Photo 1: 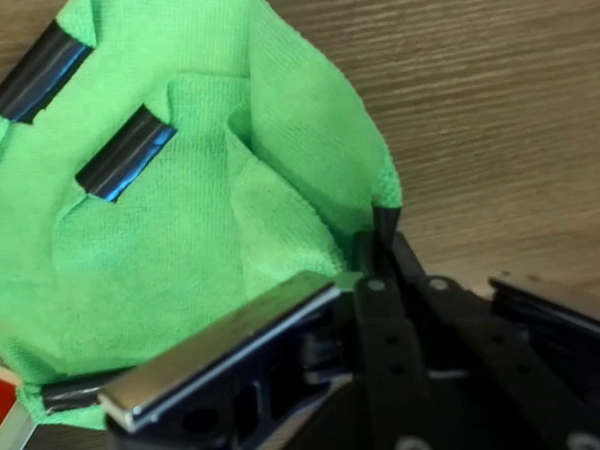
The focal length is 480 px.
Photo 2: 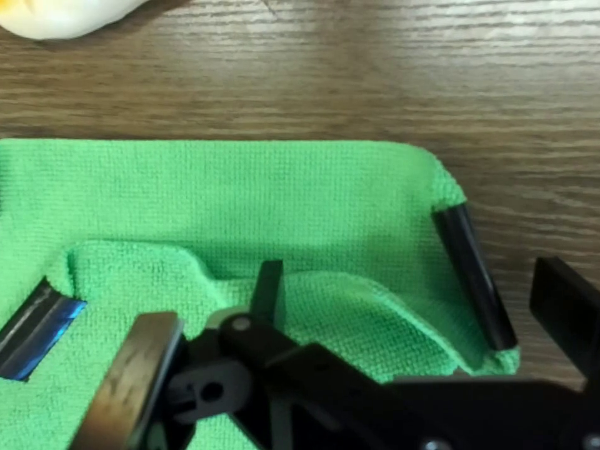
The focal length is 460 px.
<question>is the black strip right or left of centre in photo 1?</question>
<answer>left</answer>
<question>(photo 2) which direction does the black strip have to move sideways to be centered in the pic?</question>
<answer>left</answer>
